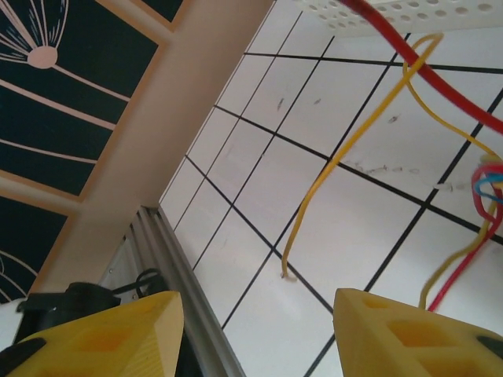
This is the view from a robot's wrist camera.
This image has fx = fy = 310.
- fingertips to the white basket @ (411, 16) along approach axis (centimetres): 21.4
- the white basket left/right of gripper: right
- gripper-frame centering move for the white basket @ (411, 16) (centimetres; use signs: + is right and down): 12.5, -8.8
